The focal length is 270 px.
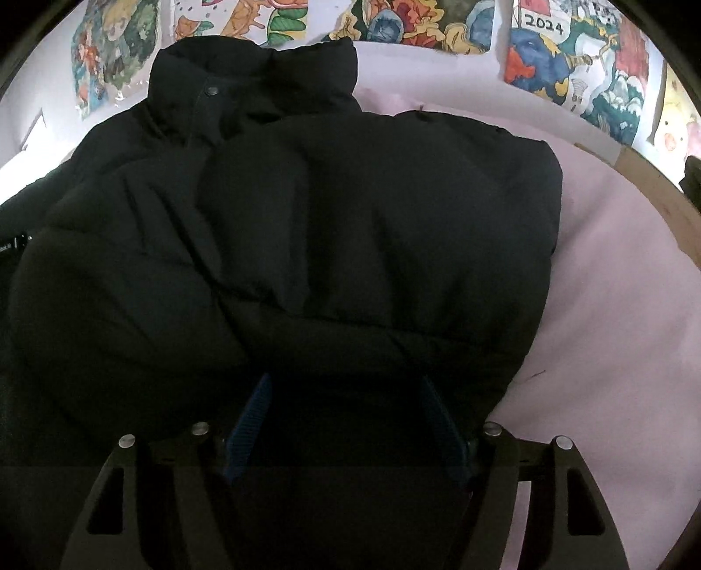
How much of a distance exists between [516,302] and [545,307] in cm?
2.0

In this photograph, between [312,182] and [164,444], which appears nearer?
[164,444]

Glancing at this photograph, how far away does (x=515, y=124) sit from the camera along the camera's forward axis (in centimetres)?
20.7

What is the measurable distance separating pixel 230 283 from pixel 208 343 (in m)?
0.026

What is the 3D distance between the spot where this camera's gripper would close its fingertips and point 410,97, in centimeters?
39.0

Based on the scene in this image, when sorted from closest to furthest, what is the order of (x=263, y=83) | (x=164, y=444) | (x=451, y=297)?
(x=164, y=444) → (x=451, y=297) → (x=263, y=83)

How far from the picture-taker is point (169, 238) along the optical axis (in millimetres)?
97

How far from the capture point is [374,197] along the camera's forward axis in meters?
0.095

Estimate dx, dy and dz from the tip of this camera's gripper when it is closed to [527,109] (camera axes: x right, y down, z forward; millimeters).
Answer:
(262, -320, 113)

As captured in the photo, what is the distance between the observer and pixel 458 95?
0.270 metres

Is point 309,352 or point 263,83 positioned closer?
point 309,352

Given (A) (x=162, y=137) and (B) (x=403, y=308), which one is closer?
(B) (x=403, y=308)

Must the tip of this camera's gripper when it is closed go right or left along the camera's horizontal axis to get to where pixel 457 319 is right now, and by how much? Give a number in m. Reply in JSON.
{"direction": "right", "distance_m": 0.041}

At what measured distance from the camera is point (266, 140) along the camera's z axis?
0.103m

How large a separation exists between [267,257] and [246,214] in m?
0.021

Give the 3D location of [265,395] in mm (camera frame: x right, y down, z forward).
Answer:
(-33, 37, 102)

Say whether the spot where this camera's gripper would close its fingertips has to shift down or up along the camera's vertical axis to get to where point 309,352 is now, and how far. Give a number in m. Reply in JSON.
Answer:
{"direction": "up", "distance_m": 0.019}

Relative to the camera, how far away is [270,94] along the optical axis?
16.5 cm

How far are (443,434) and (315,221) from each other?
9.0 cm

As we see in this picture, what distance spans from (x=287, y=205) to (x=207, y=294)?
1.91 inches

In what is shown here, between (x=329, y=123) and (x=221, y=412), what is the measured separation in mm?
127

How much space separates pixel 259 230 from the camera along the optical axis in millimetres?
97

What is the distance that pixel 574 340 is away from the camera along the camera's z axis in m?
0.079

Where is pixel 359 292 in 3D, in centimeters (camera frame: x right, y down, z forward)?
(0.5, -0.5, 9.7)

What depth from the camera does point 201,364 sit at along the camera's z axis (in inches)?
3.75

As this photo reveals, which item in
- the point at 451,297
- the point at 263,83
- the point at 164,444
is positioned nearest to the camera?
the point at 164,444

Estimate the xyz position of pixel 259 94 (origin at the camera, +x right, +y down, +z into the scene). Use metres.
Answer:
(-0.074, -0.180, 0.169)
